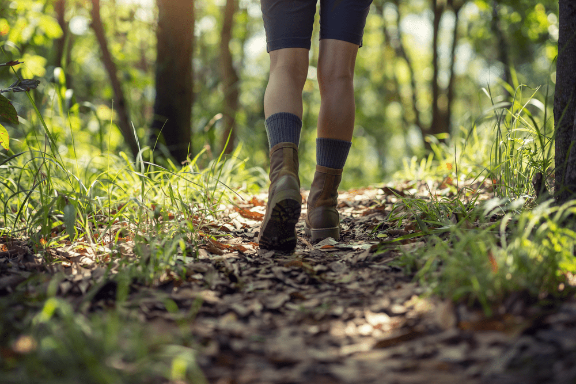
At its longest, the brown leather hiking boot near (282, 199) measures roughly 0.9 ft.
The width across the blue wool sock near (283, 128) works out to 0.3 ft.
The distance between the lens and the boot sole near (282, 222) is 4.0 ft.
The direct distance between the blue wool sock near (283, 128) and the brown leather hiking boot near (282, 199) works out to 0.7 ft.
